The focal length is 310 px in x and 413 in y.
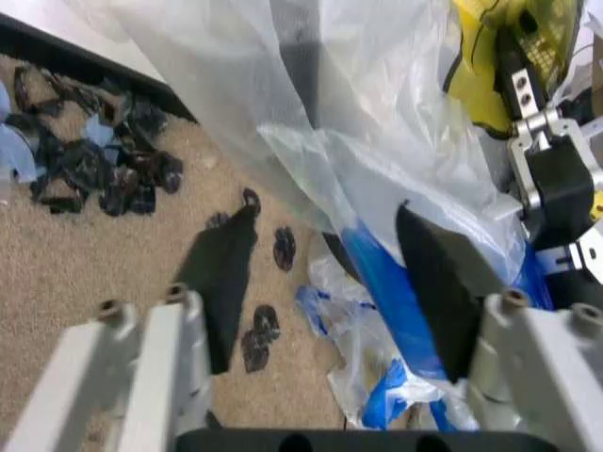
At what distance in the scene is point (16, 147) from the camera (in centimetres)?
37.2

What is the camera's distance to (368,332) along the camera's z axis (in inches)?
23.67

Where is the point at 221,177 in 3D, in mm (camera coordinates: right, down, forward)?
(-160, -76, 628)

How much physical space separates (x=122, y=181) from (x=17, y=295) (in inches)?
6.52

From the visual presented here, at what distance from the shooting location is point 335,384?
65.0cm

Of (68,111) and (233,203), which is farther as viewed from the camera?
(233,203)

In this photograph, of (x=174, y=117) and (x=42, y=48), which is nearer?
(x=42, y=48)

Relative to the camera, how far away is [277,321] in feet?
2.068

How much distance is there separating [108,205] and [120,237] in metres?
0.038

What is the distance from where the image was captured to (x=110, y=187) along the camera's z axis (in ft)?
1.467

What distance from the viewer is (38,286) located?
0.369 m

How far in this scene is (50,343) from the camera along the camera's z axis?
36.5 cm

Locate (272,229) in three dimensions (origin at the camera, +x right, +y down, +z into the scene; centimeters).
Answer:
(-6.2, 0.4, 70.0)

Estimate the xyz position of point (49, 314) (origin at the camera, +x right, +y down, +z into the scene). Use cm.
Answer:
(-30.6, 8.0, 37.1)

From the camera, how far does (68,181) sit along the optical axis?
0.413 metres

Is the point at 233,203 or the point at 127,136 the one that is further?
the point at 233,203

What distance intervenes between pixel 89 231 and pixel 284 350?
0.377 m

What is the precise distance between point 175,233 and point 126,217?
0.078 metres

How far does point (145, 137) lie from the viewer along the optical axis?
20.07 inches

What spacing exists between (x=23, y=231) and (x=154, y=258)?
157 mm

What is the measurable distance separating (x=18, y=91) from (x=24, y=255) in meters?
0.169
